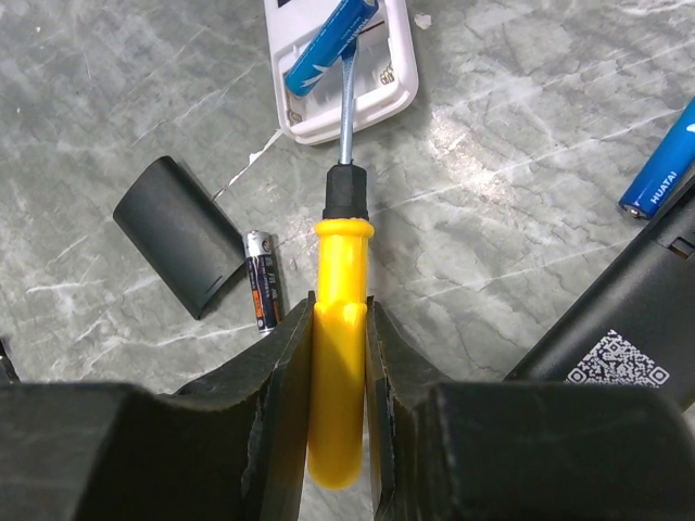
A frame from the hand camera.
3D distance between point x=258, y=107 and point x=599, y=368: 6.2 inches
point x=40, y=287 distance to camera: 8.5 inches
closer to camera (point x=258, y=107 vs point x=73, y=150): point x=258, y=107
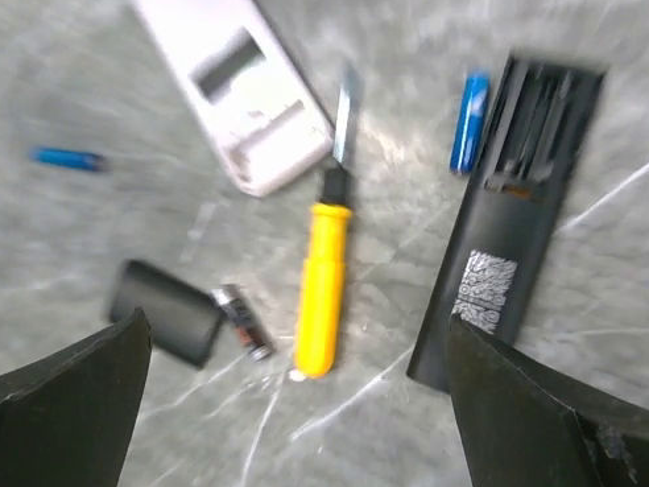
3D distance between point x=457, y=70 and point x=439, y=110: 0.8 inches
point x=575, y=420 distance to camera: 3.1 inches
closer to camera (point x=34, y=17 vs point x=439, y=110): point x=439, y=110
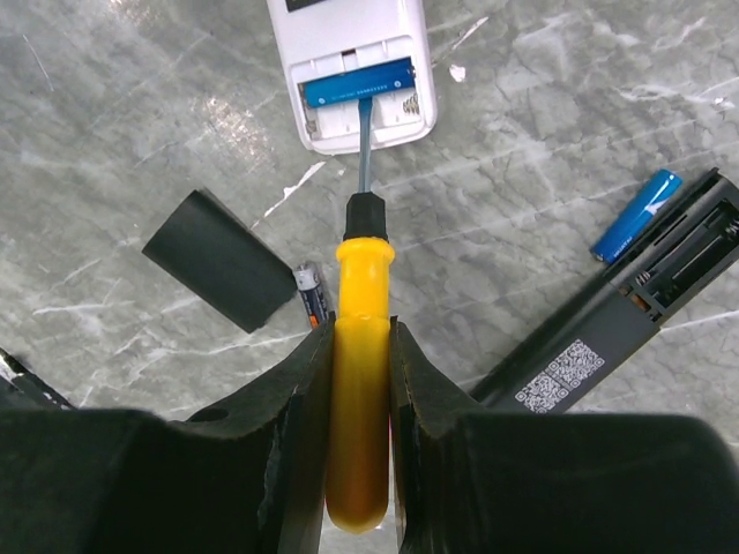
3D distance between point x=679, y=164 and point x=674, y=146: 0.3 inches
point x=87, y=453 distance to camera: 1.3 inches
